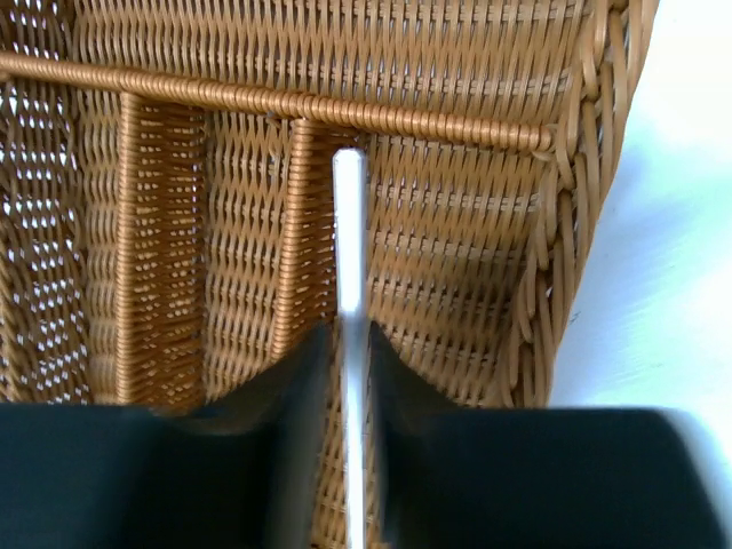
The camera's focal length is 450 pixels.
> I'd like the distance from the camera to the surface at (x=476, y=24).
about 181 millimeters
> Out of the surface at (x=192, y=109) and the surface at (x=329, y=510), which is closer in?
the surface at (x=192, y=109)
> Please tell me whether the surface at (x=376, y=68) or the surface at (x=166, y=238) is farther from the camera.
the surface at (x=166, y=238)
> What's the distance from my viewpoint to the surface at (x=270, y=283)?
about 244 millimeters
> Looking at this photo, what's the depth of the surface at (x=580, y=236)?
about 139 millimeters
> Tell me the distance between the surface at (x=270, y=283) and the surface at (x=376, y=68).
about 121 millimeters
